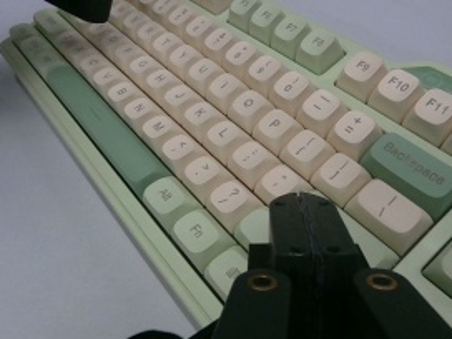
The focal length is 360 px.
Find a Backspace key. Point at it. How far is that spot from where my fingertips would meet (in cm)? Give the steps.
Where the fingertips would meet: pixel (295, 220), depth: about 11.2 cm
Backspace key: pixel (412, 175), depth: about 13.1 cm
Forward = object depth - fingertip depth = 13.1 - 11.2 = 1.9 cm
Right of the fingertips: about 4.4 cm
Down from the fingertips: about -1.5 cm
Straight-line distance = sqrt(forward^2 + right^2 + down^2) = sqrt(1.9^2 + 4.4^2 + (-1.5)^2) = 5.0 cm
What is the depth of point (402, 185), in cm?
13.2
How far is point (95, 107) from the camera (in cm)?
18.8
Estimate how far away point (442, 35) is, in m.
0.22
